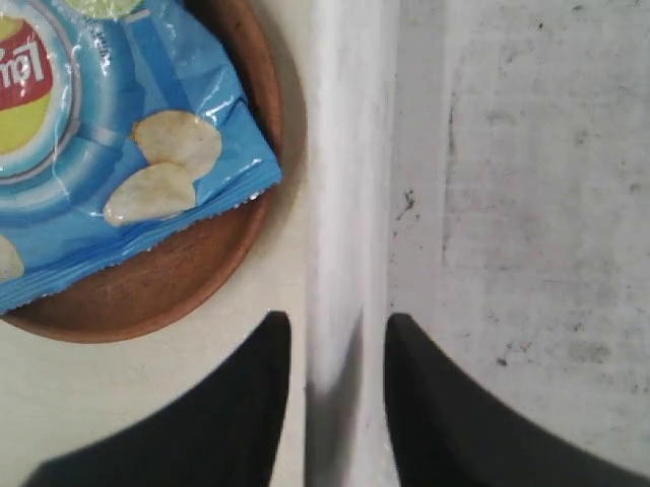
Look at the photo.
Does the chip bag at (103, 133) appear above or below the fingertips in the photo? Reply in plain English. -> The chip bag at (103, 133) appears above the fingertips in the photo.
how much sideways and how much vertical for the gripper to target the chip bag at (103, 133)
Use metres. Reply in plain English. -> Shift 0.062 m left and 0.048 m up.
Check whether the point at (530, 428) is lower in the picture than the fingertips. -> Yes.
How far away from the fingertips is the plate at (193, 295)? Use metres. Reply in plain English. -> About 0.064 m from the plate at (193, 295).
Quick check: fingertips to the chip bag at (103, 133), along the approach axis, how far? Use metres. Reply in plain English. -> Approximately 0.040 m.
